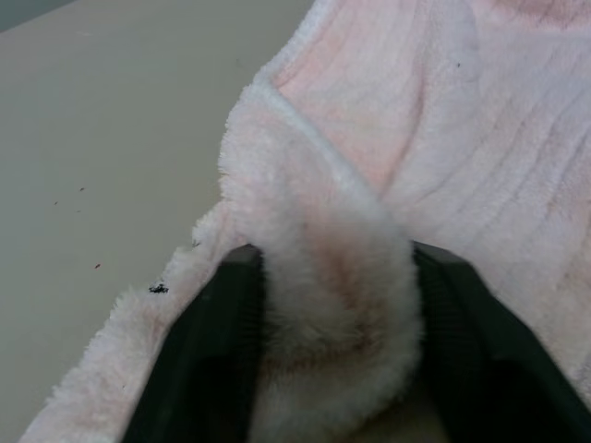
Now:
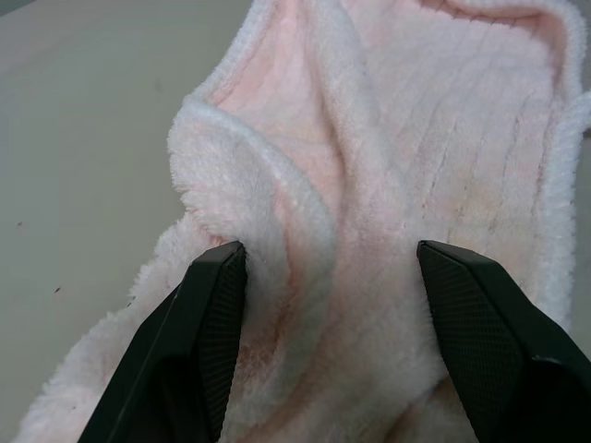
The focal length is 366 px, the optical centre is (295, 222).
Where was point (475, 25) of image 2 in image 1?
out of view
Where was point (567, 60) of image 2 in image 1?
out of view
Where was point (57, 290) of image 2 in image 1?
[111, 263]
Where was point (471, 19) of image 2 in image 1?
out of view
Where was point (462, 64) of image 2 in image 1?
out of view
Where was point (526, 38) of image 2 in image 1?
out of view
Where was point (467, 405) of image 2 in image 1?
on the gripper
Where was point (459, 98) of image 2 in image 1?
out of view
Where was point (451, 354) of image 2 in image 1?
on the gripper
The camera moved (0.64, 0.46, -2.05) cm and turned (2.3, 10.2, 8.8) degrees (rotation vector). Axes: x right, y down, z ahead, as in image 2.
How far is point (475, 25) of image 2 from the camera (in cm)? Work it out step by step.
Match in image 1: out of view, so can't triangulate
Depth by eye: about 17.4 cm
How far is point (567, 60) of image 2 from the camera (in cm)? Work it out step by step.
Match in image 1: out of view, so can't triangulate
Depth by eye: about 14.5 cm
